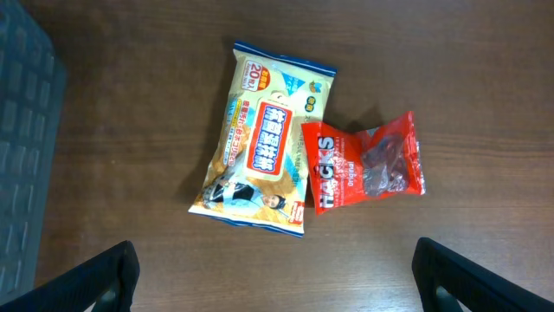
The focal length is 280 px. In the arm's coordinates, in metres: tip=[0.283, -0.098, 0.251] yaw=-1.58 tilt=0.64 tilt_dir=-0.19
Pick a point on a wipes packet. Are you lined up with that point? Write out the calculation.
Wipes packet: at (253, 194)
Going straight down, the gripper lands at: (250, 220)
Error right in the image ≈ 0.003 m
Error up in the image ≈ 0.029 m
Image right, in the arm's axes = (cos(yaw), sin(yaw)) = (cos(-1.58), sin(-1.58)) = (-0.009, -1.000)
Image up, in the arm's axes = (-sin(yaw), cos(yaw)) = (1.000, -0.009)
Move = error right * image right + error up * image up = 0.003 * (-0.009, -1.000) + 0.029 * (1.000, -0.009) = (0.029, -0.003) m
Goal = tip + move = (0.283, -0.098) + (0.029, -0.003) = (0.312, -0.101) m
Distance to move = sqrt(0.029^2 + (-0.003)^2) = 0.029 m
Lined up (within 0.02 m)? 0.029 >= 0.02, so no
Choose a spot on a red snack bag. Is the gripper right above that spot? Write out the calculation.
Red snack bag: at (364, 165)
Going straight down, the gripper lands at: (250, 220)
Error right in the image ≈ 0.138 m
Error up in the image ≈ 0.066 m
Image right, in the arm's axes = (cos(yaw), sin(yaw)) = (cos(-1.58), sin(-1.58)) = (-0.009, -1.000)
Image up, in the arm's axes = (-sin(yaw), cos(yaw)) = (1.000, -0.009)
Move = error right * image right + error up * image up = 0.138 * (-0.009, -1.000) + 0.066 * (1.000, -0.009) = (0.065, -0.139) m
Goal = tip + move = (0.283, -0.098) + (0.065, -0.139) = (0.348, -0.237) m
Distance to move = sqrt(0.065^2 + (-0.139)^2) = 0.153 m
Lined up (within 0.02 m)? 0.153 >= 0.02, so no
